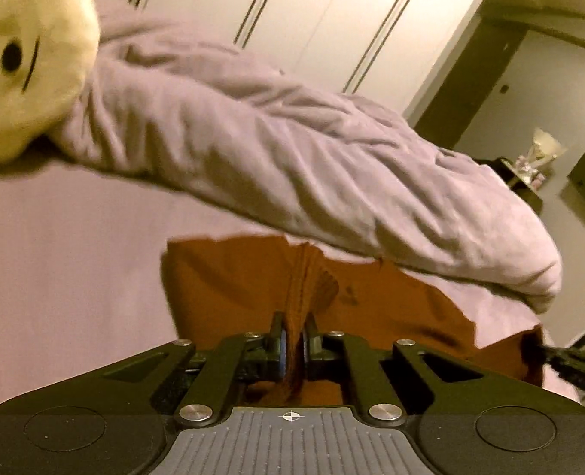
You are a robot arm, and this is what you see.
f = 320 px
From the camera, how far is the spot at (34, 116)? 27.4 cm
From where this photo was taken, how far away is the spot at (513, 52)? 232.9 cm
How far from the camera would you say the spot at (155, 343) is? 26.7 cm
